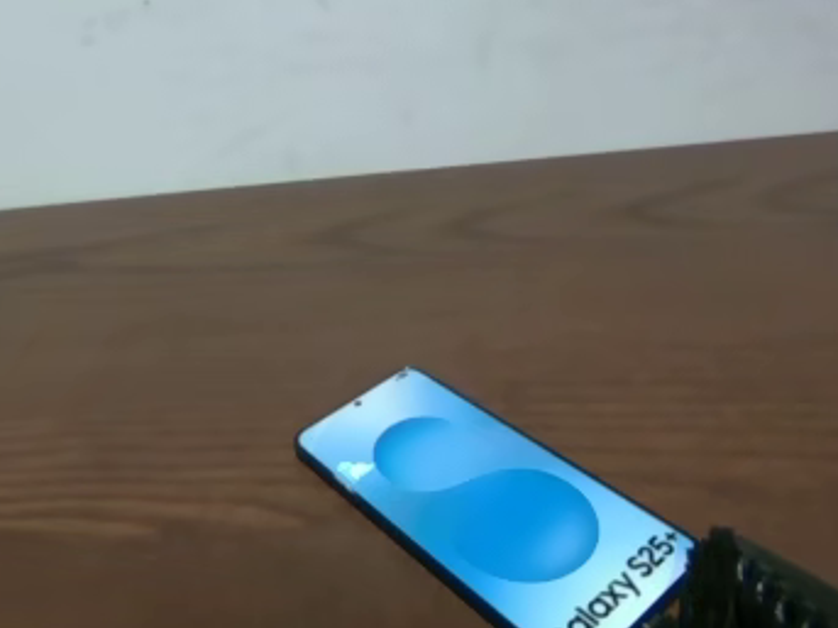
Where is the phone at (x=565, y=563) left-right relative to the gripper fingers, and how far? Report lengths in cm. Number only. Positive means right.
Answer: +8.7
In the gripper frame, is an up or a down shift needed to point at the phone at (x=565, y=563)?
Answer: down
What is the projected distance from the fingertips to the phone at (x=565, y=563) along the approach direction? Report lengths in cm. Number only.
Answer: 13.7
